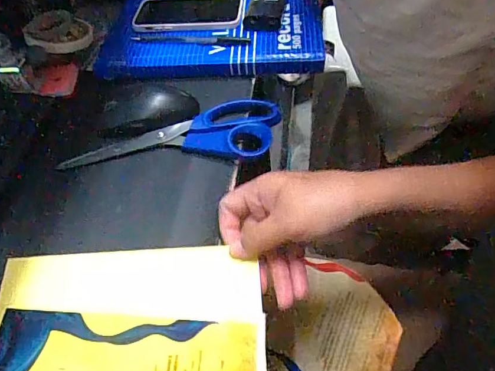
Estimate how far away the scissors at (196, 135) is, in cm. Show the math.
Edge pixels: (61, 163), (268, 151)
Actual size across the line of sight: about 21.7 cm
Size in the image = sqrt((268 - 61)^2 + (163 - 151)^2) = 207 px
Focal length: about 410 px
Distance = focal length * actual size / size in the image = 410 * 21.7 / 207 = 43.0 cm
